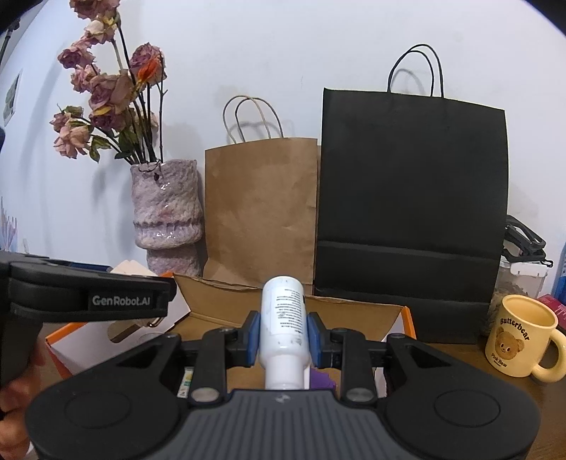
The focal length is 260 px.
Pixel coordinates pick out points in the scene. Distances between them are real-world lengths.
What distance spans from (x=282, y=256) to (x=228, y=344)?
299mm

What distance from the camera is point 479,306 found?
0.914 ft

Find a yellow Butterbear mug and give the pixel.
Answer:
(520, 340)

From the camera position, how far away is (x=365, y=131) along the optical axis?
0.926ft

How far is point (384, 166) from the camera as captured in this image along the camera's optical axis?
0.937ft

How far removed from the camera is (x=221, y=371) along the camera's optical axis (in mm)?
68

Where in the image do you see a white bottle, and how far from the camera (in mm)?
(285, 326), 121 mm

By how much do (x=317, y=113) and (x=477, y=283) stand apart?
0.35 meters

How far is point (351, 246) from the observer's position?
12.62 inches

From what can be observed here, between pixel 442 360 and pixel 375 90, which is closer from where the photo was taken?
pixel 442 360

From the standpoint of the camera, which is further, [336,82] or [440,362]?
[336,82]

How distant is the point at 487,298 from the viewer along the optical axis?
27.3 cm

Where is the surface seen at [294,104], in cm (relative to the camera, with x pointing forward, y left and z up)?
(39.2, -1.7, 25.4)

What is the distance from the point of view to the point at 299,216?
14.80 inches

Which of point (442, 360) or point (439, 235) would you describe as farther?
point (439, 235)

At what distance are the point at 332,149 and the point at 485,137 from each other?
0.20 meters

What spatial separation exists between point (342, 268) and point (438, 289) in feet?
0.43

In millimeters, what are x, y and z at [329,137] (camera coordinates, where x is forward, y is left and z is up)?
(297, -56, 144)

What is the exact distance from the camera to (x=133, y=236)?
0.59 meters
